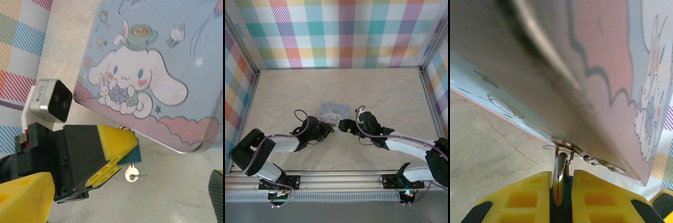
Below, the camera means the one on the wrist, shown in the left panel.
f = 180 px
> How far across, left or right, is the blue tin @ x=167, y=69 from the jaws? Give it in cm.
right: 2.7 cm
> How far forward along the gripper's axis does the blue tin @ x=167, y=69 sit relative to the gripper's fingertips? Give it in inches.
approximately 2.5 in
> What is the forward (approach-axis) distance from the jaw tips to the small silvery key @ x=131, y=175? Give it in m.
approximately 0.061 m
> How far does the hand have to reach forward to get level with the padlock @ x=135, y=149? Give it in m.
approximately 0.075 m
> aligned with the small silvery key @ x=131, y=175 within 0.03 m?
nope
